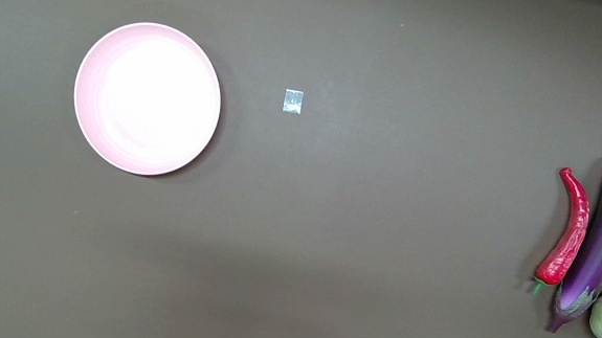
true width of the pink plate near (147, 91) - 0.20 meters.
viewer distance to the red chili pepper near (556, 264) - 0.54 meters.
